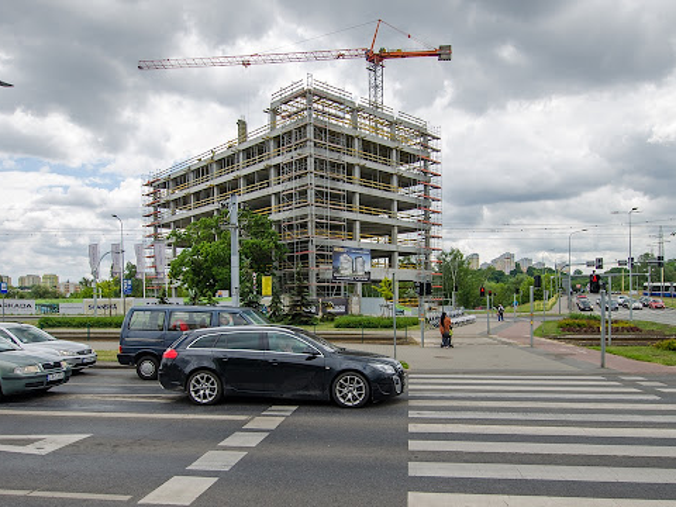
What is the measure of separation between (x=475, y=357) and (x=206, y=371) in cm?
1166

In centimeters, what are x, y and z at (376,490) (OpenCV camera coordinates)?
(39, 239, 558)

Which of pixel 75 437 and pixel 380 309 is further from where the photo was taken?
pixel 380 309

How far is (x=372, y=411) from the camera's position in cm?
948

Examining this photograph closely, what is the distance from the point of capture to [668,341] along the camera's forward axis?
20.8m

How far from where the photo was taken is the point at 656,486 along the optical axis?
584 cm

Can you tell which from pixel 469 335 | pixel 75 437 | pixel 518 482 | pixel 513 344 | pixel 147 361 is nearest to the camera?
pixel 518 482

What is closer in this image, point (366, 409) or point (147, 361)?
point (366, 409)

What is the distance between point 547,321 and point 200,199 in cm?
5212

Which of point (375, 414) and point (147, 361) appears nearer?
point (375, 414)

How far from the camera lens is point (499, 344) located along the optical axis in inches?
960

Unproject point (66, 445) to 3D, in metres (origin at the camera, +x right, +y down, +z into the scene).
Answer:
(-3.68, 2.61, 7.29)

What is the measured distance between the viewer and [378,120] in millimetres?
69203

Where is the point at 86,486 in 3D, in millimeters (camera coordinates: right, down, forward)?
(-2645, 2452, 5656)

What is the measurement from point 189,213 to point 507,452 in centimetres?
7025

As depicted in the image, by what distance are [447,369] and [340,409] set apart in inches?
271

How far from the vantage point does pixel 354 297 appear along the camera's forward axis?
53.4 meters

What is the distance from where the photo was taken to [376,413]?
937cm

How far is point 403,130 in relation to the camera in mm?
72282

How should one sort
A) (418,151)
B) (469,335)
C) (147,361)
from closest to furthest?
(147,361) < (469,335) < (418,151)

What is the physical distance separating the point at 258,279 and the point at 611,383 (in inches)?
1430

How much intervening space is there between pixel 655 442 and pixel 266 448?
5190 millimetres

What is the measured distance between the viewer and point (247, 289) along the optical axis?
4412 centimetres
